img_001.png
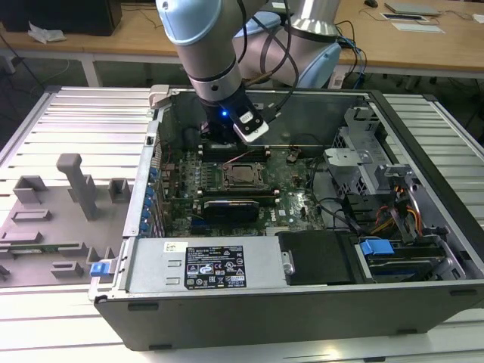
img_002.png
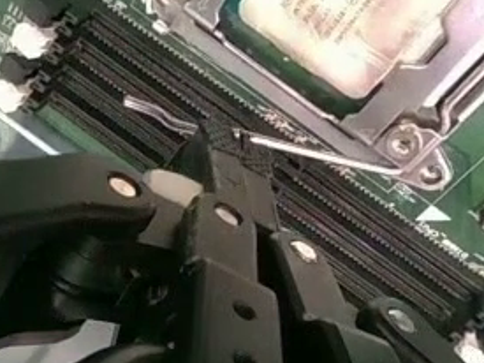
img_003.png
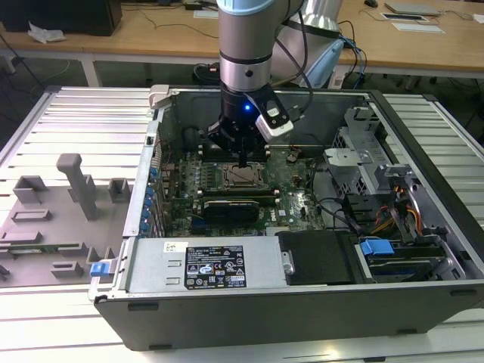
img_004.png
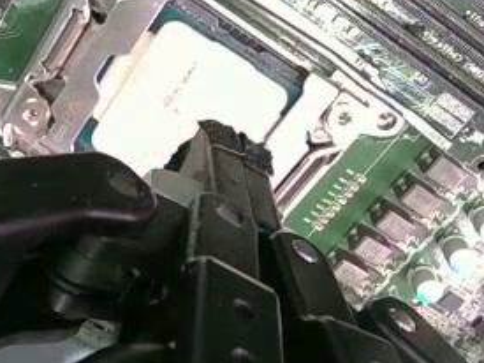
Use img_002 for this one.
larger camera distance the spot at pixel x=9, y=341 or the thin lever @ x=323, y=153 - the thin lever @ x=323, y=153
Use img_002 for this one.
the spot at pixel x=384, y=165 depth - 188 millimetres
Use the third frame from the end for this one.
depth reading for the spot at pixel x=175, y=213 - 121 millimetres
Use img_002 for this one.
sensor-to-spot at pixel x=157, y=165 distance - 208 millimetres
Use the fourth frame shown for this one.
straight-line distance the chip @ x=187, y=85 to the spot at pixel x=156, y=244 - 78 millimetres
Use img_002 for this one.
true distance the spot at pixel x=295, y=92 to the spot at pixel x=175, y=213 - 72 millimetres
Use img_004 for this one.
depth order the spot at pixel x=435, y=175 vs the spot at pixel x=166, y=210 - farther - the spot at pixel x=435, y=175
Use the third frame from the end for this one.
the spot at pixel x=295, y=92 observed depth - 182 millimetres
